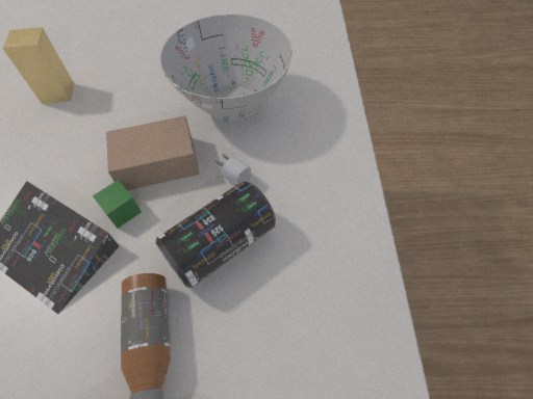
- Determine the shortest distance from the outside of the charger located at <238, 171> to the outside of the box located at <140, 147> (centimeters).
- 2.5cm
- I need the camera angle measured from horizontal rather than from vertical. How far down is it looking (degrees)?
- 58 degrees
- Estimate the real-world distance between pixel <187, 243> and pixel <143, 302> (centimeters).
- 7.1cm
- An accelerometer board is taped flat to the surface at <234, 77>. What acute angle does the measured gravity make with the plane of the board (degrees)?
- 34 degrees
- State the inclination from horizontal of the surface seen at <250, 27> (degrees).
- 69 degrees
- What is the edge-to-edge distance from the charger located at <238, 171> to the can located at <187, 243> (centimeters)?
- 1.8cm
